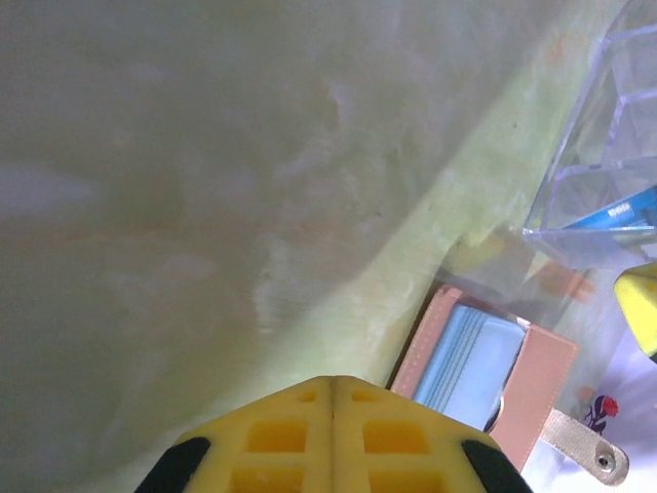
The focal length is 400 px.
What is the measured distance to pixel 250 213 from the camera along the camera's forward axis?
0.08 metres

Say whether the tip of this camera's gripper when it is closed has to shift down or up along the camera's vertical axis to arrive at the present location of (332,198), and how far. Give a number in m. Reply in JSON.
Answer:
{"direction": "up", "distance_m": 0.041}

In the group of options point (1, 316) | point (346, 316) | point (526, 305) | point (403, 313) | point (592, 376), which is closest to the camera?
point (1, 316)

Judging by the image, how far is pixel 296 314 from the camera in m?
0.10

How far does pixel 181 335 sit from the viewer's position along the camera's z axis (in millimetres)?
78

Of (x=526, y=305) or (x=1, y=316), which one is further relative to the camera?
(x=526, y=305)

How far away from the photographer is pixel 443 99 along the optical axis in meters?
0.11

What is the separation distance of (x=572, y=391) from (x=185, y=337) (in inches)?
20.49

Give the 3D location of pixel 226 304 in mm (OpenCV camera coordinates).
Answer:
(-21, 12, 83)

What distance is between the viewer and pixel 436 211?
0.420 feet

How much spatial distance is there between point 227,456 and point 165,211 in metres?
0.04

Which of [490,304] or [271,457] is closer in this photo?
[271,457]

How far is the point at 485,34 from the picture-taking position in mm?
115

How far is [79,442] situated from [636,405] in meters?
0.83

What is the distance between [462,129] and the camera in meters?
0.12

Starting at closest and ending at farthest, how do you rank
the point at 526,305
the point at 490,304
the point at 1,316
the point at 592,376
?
the point at 1,316
the point at 490,304
the point at 526,305
the point at 592,376

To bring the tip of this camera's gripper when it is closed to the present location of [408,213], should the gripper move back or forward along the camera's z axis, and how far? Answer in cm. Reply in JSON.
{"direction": "forward", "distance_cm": 2.2}

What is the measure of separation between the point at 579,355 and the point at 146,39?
48.5 centimetres

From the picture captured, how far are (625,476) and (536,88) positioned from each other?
0.20m

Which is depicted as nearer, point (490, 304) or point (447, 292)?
point (447, 292)

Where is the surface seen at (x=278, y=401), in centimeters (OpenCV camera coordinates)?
(-1.0, 3.0, 7.7)

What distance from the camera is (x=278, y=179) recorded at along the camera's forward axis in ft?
0.27

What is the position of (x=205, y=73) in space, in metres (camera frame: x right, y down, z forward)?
(-0.020, -0.028, 0.065)

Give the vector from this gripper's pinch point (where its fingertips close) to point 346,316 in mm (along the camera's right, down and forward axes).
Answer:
(4, -10, 18)

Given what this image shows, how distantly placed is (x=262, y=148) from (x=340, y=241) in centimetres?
3.4

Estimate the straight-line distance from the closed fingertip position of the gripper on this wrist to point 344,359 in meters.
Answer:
0.03

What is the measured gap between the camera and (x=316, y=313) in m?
0.10
